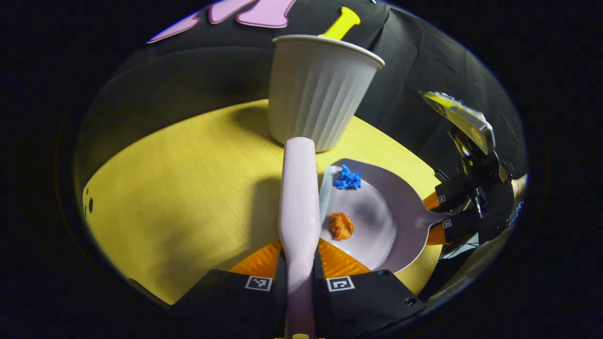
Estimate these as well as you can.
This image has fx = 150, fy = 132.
Say which is nearer to the lens: the surface at (253, 263) or the surface at (284, 103).
Answer:
surface at (253, 263)
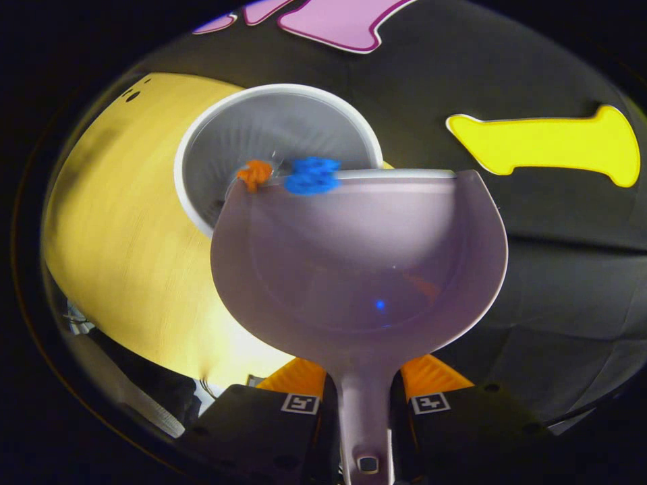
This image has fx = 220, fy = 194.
Say which is nearer to the lens: the surface at (477, 146) or the surface at (229, 262).
Answer:
surface at (229, 262)
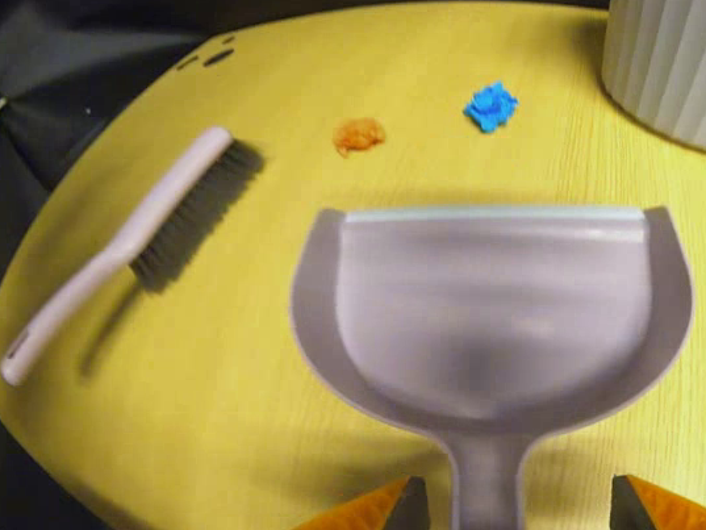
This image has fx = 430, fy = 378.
Say which is nearer to the lens: the surface at (200, 338) or the surface at (409, 50).
Answer:
surface at (200, 338)
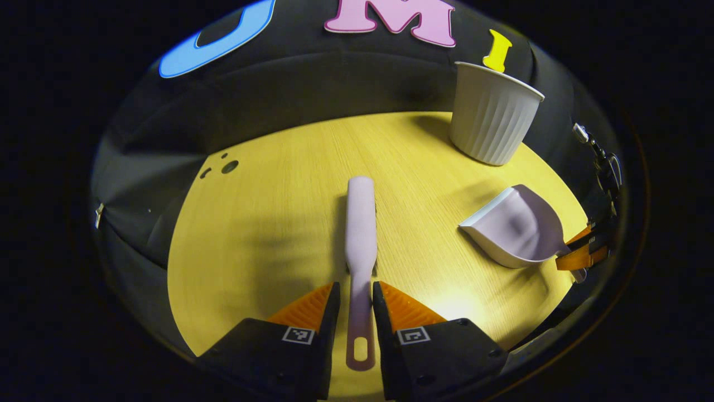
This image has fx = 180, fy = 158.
Say which is nearer to the lens: the surface at (412, 148) or the surface at (374, 127).
Answer:
surface at (412, 148)
